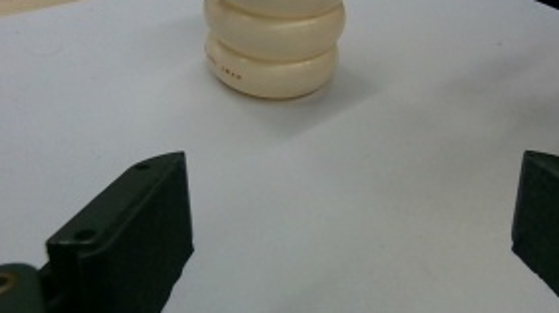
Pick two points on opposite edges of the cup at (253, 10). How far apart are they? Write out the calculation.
Physical size ≈ 9.6 cm
Edge pixels: (205, 10), (343, 10)
Size in pixels = 343 - 205 = 138 px
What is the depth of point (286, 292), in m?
0.215
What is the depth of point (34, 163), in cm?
25.5
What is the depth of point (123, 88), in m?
0.317
